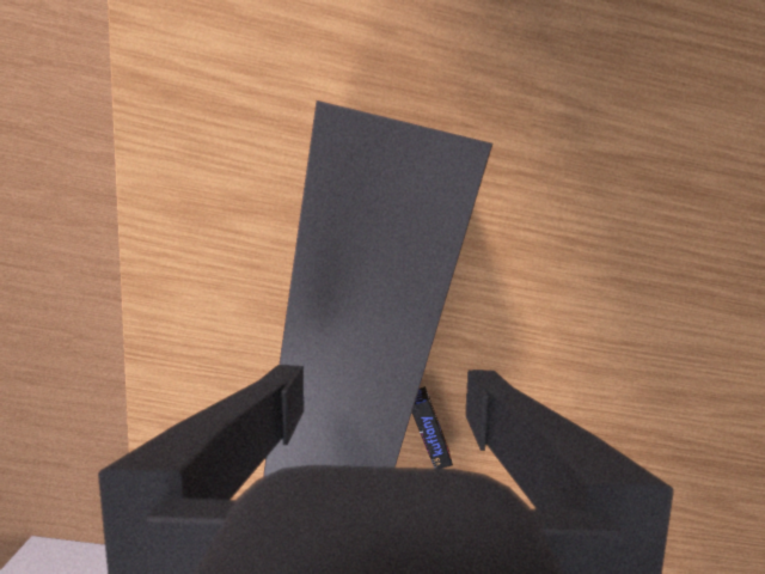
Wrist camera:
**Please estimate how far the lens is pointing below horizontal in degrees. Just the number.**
70

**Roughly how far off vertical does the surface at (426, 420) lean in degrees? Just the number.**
90

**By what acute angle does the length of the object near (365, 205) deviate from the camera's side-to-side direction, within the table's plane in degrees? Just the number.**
78

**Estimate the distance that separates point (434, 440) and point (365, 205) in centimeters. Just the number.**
18.7

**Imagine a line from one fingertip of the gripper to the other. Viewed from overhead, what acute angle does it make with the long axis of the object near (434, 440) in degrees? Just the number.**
69

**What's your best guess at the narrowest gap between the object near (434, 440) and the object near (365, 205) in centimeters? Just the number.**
1.3

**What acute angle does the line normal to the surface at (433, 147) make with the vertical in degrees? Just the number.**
0

